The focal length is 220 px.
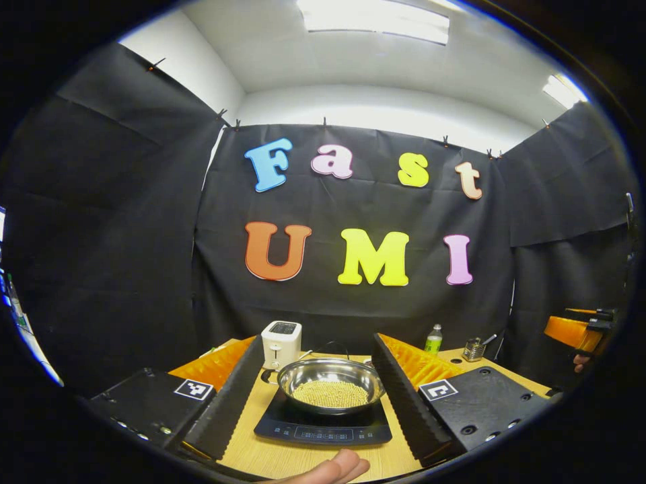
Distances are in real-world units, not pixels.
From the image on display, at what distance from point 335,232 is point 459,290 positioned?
2.295 feet

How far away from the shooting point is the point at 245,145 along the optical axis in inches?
42.55

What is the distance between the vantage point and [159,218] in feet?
2.341

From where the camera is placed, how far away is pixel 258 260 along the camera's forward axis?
3.111 feet

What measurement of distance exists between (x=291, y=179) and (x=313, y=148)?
25.0 cm

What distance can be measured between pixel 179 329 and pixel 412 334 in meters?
1.071

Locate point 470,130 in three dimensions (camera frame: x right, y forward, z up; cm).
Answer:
(117.0, 118.2, 101.8)

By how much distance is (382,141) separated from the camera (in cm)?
109.9

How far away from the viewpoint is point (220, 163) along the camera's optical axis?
104.0cm

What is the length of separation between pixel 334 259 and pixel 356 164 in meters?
0.583

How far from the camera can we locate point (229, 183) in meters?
1.012

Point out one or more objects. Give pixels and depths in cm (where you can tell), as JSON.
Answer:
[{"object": "white toaster", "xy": [280, 343], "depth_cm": 57.8}, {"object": "black induction cooktop", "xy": [326, 430]}, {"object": "steel pot", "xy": [330, 383]}]

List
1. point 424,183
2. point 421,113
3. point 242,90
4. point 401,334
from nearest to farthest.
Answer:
point 401,334
point 424,183
point 421,113
point 242,90

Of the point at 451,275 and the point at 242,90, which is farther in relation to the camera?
the point at 242,90

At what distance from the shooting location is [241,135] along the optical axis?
1.101 m

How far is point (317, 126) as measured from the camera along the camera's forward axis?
3.742ft

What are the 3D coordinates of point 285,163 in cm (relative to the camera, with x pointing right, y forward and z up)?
(-19.6, 105.7, 47.0)

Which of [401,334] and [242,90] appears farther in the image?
[242,90]
